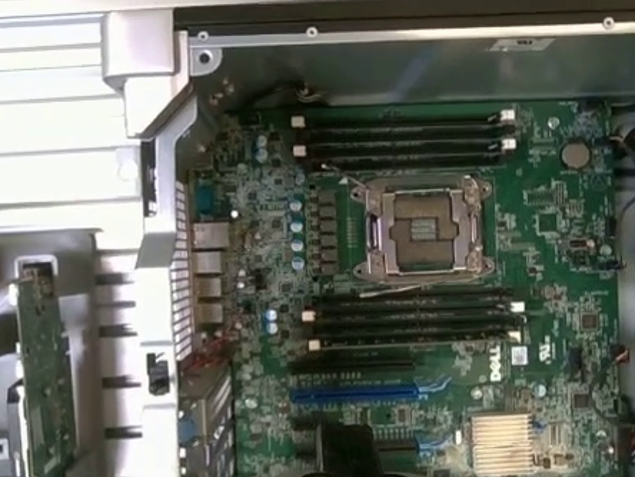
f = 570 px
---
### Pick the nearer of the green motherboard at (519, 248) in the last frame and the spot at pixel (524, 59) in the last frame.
Should be the spot at pixel (524, 59) in the last frame.

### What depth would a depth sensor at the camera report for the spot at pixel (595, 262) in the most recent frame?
About 0.415 metres from the camera.

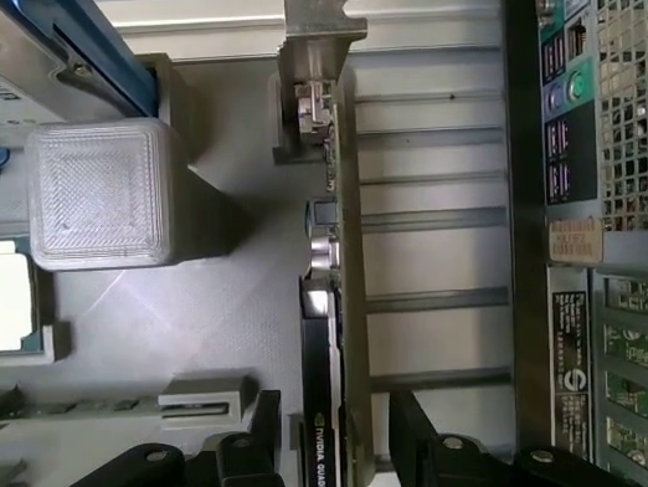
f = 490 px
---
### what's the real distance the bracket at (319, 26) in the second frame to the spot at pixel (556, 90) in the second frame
I'd say 0.139 metres.

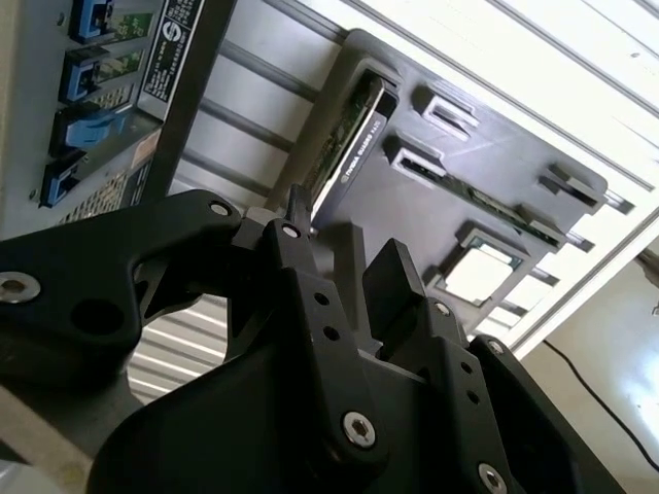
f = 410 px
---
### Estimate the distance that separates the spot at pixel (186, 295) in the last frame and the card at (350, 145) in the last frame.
Roughly 0.131 metres in a straight line.

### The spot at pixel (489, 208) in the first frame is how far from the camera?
The depth is 0.413 metres.

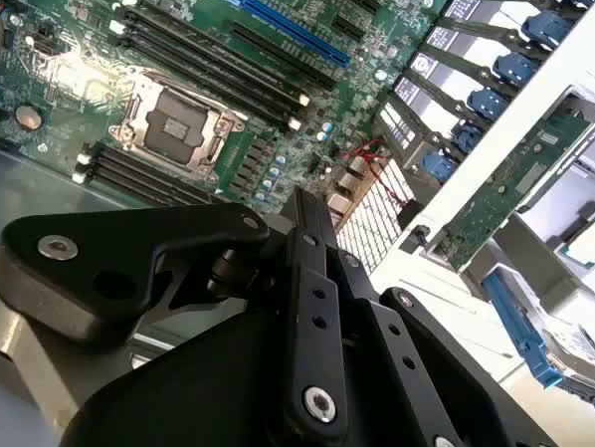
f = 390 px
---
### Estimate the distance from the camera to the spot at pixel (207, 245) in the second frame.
Approximately 0.185 metres.

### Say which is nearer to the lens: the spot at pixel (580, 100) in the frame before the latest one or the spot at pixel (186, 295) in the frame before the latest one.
The spot at pixel (186, 295) in the frame before the latest one, by the look of it.

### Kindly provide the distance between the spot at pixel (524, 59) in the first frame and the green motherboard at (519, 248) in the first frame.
Close to 0.141 metres.

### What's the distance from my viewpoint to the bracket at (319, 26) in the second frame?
About 0.113 metres.

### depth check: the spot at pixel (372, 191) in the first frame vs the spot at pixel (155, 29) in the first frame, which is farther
That's the spot at pixel (372, 191) in the first frame.

